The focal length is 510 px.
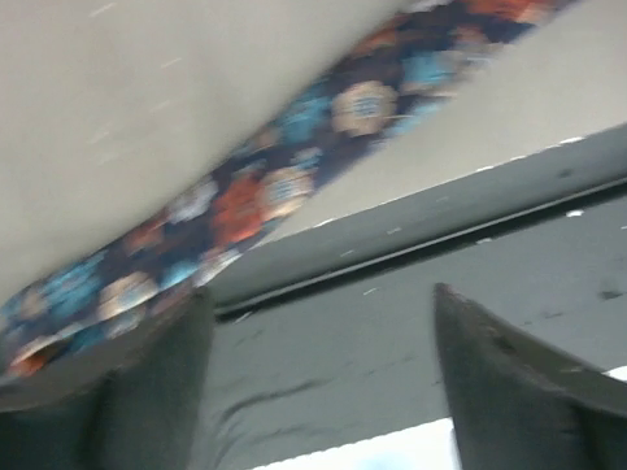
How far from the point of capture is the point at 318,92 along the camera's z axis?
10.01 inches

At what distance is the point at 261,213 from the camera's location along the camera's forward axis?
263 millimetres

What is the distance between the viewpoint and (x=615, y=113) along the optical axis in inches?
10.54

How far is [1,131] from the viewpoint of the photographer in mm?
269

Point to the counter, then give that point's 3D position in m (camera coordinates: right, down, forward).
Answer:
(91, 75), at (-0.114, -0.081, 0.259)

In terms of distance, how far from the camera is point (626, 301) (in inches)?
12.00

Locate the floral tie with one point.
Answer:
(286, 179)

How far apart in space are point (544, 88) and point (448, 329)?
18.8 cm

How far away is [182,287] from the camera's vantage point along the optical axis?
27.6 cm

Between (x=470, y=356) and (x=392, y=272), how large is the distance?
19.2 cm

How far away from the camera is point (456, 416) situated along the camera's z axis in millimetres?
121

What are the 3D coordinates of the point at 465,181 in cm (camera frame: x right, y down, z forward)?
(8.5, -3.0, 28.2)

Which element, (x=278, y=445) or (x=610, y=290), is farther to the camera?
(x=278, y=445)

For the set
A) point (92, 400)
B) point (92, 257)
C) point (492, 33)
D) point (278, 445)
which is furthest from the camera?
point (278, 445)

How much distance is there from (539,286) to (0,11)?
0.327 m

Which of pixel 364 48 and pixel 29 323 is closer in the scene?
pixel 364 48

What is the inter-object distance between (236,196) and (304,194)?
1.48 inches

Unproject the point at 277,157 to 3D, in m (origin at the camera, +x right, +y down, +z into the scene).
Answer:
(-0.019, -0.040, 0.260)

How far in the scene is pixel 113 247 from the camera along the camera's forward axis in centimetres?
28.9
